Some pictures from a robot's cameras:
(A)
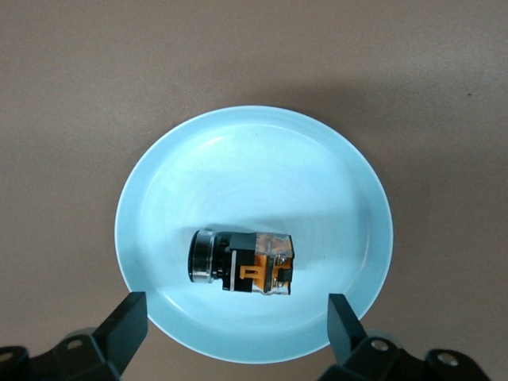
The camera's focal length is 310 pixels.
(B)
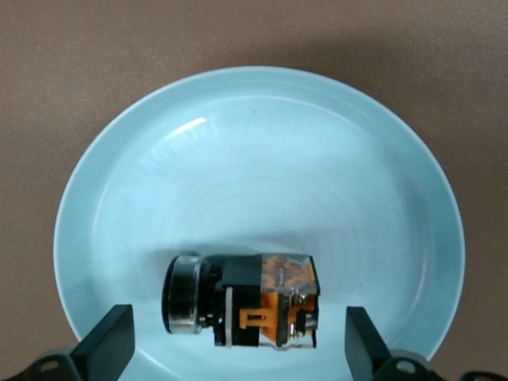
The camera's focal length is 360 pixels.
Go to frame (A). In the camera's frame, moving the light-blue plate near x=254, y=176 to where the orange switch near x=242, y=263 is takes 7mm left, 56mm down and 18mm back.
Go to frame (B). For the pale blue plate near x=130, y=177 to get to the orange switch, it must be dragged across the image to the right.
